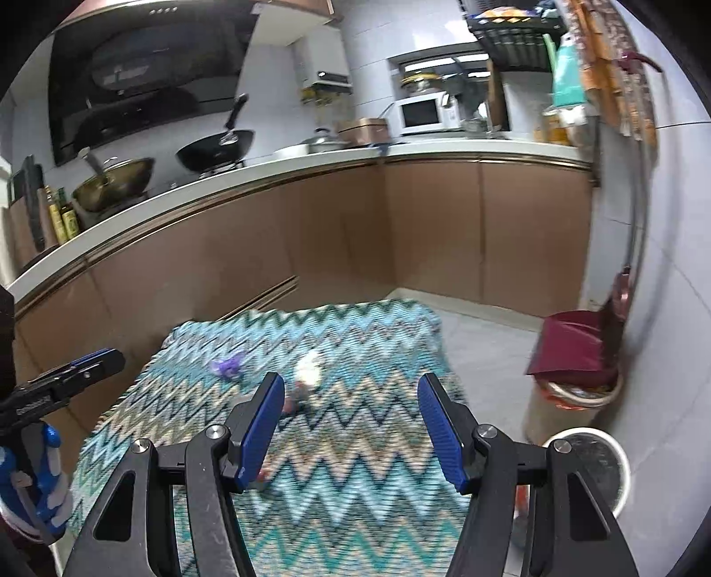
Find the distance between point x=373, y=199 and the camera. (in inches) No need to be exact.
around 44 inches
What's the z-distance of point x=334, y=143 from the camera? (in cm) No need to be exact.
around 127 centimetres
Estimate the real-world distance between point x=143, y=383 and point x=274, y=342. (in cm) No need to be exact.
around 31 centimetres
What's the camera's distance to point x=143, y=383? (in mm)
around 430 millimetres
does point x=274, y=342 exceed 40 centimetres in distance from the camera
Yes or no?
yes
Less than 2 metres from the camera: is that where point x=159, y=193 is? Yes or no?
yes
